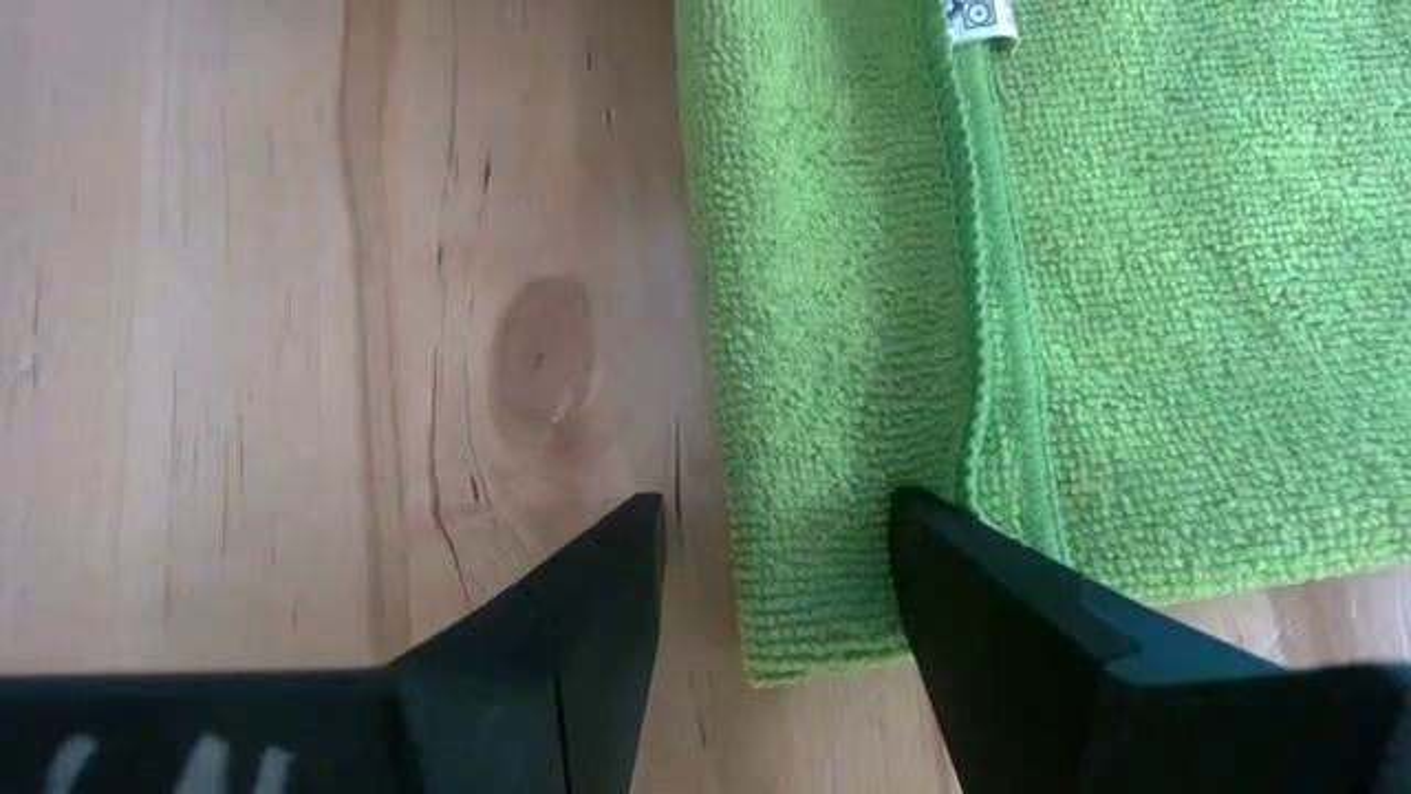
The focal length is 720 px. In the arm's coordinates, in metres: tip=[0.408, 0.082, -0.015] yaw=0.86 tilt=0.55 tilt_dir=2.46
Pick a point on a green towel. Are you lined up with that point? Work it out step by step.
Green towel: at (1054, 241)
Where the gripper would land: (785, 521)
Gap right in the image ≈ 0.039 m
Gap up in the image ≈ 0.040 m
Image right, in the arm's axes = (cos(yaw), sin(yaw)) = (cos(0.86), sin(0.86)) = (0.652, 0.758)
Image up, in the arm's axes = (-sin(yaw), cos(yaw)) = (-0.758, 0.652)
Move = gap right * image right + gap up * image up = 0.039 * (0.652, 0.758) + 0.040 * (-0.758, 0.652) = (-0.005, 0.056) m
Goal = tip + move = (0.408, 0.082) + (-0.005, 0.056) = (0.403, 0.138) m
Distance to move = sqrt((-0.005)^2 + 0.056^2) = 0.056 m
Lined up (within 0.02 m)? 0.056 >= 0.02, so no
